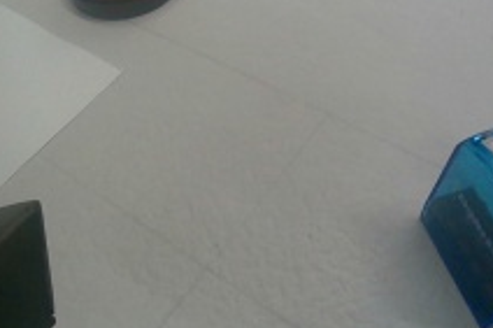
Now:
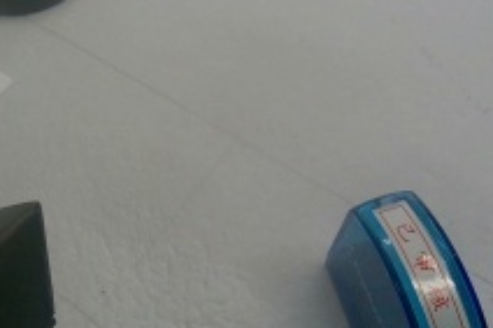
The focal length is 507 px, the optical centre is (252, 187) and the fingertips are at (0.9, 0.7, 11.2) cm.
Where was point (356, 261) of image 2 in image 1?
[463, 194]
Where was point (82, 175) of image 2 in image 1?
[189, 148]
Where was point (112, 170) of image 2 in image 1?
[216, 144]
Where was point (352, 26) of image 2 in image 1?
[424, 19]
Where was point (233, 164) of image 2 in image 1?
[326, 135]
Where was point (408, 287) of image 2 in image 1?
out of view
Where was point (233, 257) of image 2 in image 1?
[334, 213]
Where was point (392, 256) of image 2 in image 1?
out of view
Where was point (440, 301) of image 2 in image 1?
out of view
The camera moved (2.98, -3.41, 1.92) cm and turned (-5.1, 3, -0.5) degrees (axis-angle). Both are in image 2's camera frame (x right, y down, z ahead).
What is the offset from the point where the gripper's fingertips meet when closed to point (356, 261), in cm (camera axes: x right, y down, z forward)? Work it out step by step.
In image 1: (463, 194)
Lens distortion: small
Corrected for the turn = (463, 194) rotated by (5.1, -3, 0.5) degrees = (433, 151)
Parallax in y = 151 − 261 = -110 px
Pixels from centre = 151 − 187 = -36 px
Depth = (focal length × move down − pixels from centre × move ahead) ÷ parallax = (507 × (-3.41) − (-36) × 1.92) ÷ (-110) = (-1728.87 − (-69.12)) ÷ (-110) = -1659.75 ÷ (-110) = 15.1 cm
Right of the camera = (x − centre x) × depth ÷ focal length = (356 − 252) × 15.1 ÷ 507 = 3.1 cm
Down from the camera = (y − centre y) × depth ÷ focal length = (261 − 187) × 15.1 ÷ 507 = 2.2 cm
From the fingertips = (right, down, depth) − fingertips = (3.1, 2.2, 15.1) − (0.9, 0.7, 11.2) = (2.2, 1.5, 3.9) cm
If I closed now, would that point be between the fingertips? no
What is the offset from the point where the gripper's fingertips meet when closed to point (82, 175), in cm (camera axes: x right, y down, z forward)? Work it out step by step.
In image 1: (189, 148)
Lens distortion: small
Corrected for the turn = (189, 148) rotated by (5.1, -3, 0.5) degrees = (162, 101)
Parallax in x = 162 − 82 = 80 px
Pixels from centre = 162 − 252 = -90 px
Depth = (focal length × move right − pixels from centre × move ahead) ÷ parallax = (507 × 2.98 − (-90) × 1.92) ÷ 80 = (1510.86 − (-172.8)) ÷ 80 = 1683.66 ÷ 80 = 21.0 cm
Right of the camera = (x − centre x) × depth ÷ focal length = (82 − 252) × 21.0 ÷ 507 = -7.0 cm
Down from the camera = (y − centre y) × depth ÷ focal length = (175 − 187) × 21.0 ÷ 507 = -0.5 cm
From the fingertips = (right, down, depth) − fingertips = (-7.0, -0.5, 21.0) − (0.9, 0.7, 11.2) = (-7.9, -1.2, 9.8) cm
If I closed now, would that point be between the fingertips? no
